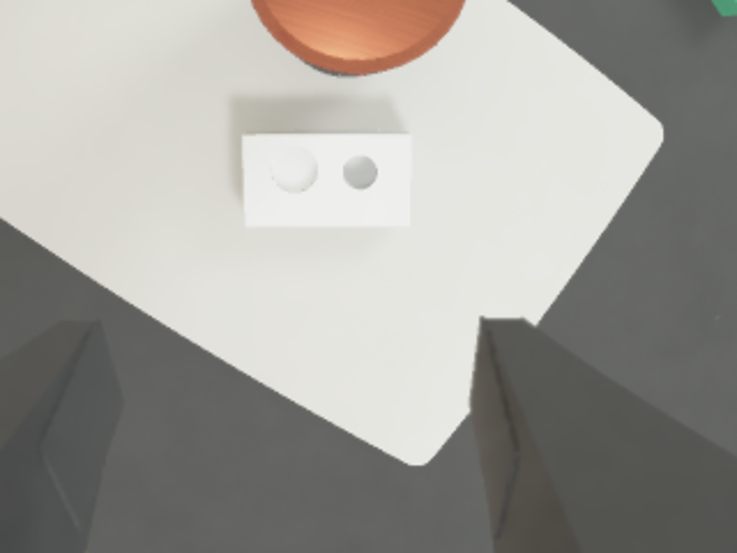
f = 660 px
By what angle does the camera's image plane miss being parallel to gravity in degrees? 73 degrees.
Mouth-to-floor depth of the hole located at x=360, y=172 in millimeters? 11 millimeters.
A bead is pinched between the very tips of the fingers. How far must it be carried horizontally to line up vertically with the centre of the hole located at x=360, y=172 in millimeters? 19 millimeters.
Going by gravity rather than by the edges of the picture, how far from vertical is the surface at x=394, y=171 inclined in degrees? 90 degrees.
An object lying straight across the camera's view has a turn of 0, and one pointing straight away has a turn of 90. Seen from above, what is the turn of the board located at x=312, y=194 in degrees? 1 degree.
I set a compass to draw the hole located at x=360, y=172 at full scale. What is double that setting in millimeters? 16 millimeters.
